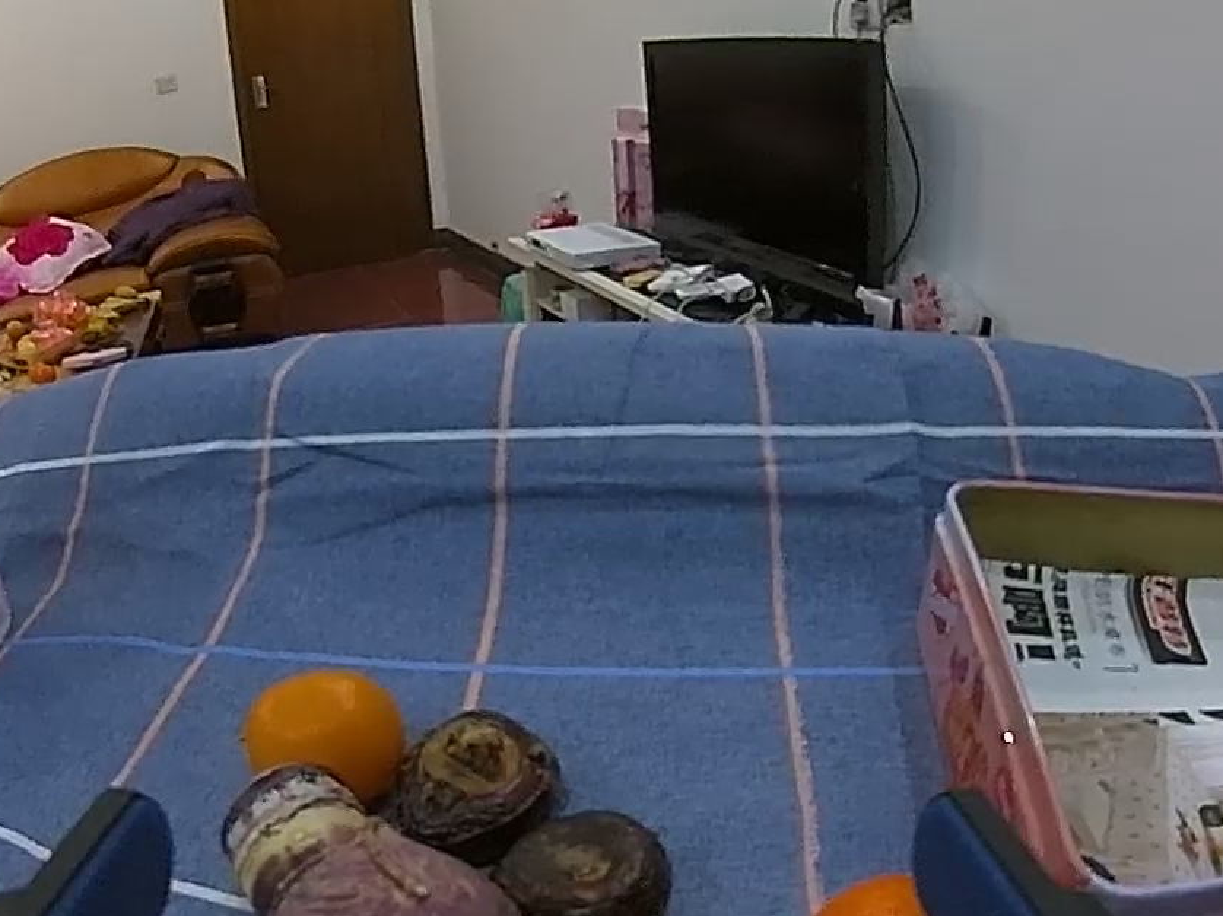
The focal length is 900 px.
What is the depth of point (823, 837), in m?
0.196
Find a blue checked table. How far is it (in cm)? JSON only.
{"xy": [639, 538], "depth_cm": 28.8}
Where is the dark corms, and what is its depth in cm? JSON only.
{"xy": [584, 889], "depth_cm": 16.4}
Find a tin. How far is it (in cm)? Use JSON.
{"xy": [975, 713], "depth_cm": 18.9}
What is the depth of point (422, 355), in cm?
32.9
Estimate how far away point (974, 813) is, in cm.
9.3
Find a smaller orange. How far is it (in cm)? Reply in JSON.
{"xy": [326, 731], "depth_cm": 20.5}
